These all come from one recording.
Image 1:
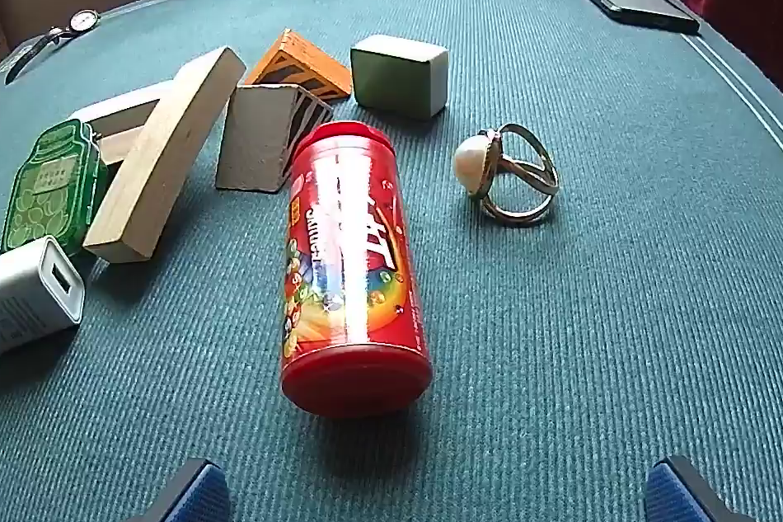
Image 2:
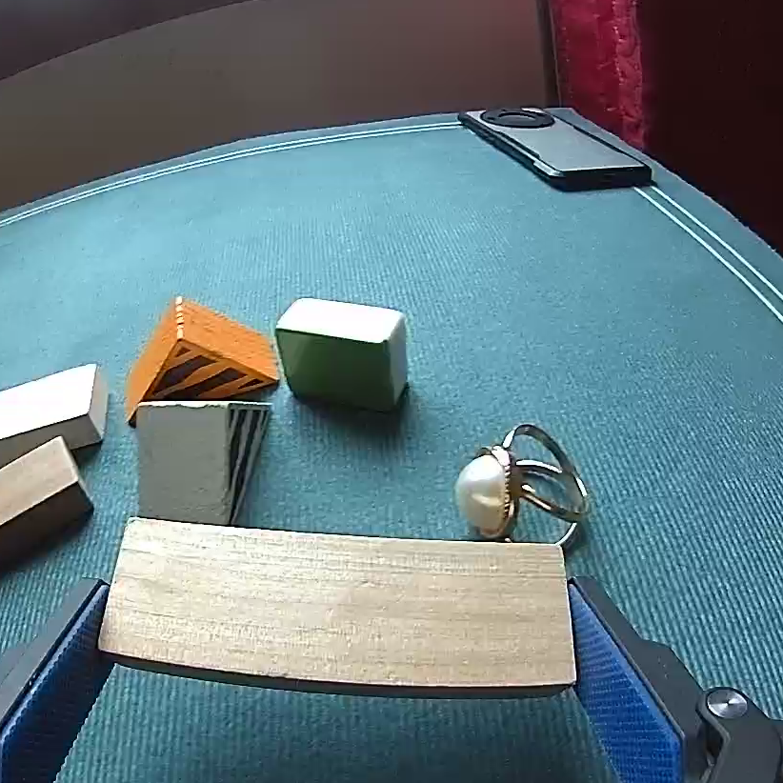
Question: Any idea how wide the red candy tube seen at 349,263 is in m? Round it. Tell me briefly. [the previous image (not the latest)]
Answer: Probably around 0.03 meters.

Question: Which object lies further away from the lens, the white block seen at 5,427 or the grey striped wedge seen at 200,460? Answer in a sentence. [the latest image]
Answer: That would be the white block.

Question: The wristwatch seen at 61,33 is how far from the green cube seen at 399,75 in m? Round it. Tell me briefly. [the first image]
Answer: Somewhere around 0.45 meters.

